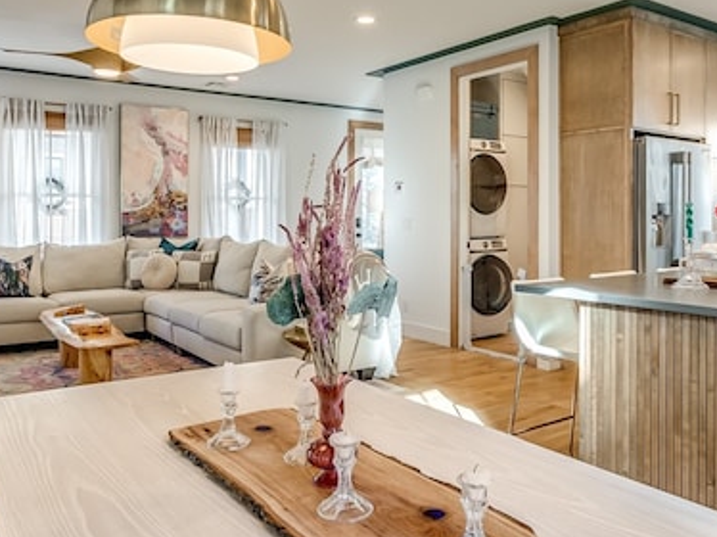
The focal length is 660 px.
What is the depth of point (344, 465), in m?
0.948
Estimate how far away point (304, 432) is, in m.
1.177
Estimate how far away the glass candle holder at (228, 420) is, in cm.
125.9
